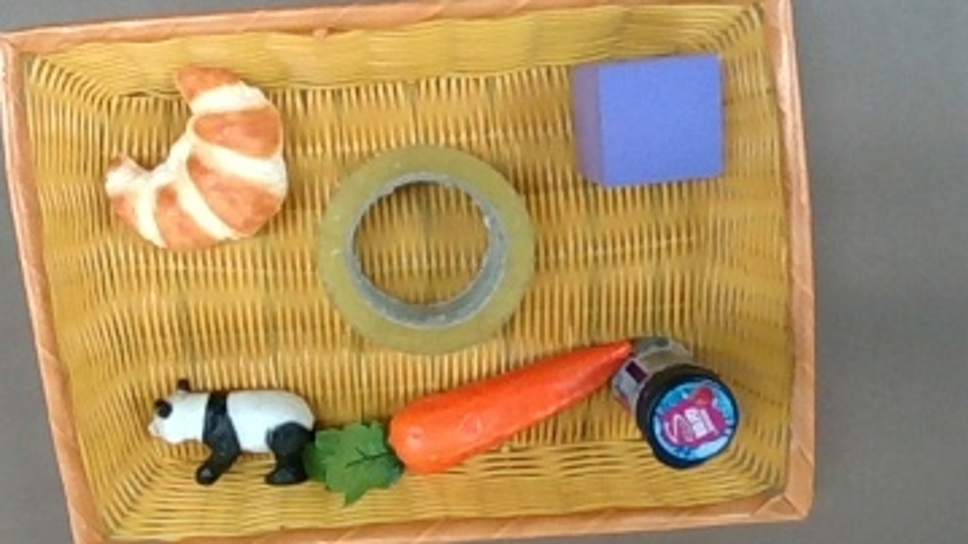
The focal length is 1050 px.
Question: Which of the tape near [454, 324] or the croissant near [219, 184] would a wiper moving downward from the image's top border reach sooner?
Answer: The croissant

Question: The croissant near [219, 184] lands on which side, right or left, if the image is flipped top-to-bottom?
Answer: Left

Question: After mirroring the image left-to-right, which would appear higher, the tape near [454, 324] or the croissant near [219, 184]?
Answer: The croissant

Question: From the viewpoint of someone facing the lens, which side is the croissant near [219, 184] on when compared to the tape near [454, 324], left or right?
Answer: Right

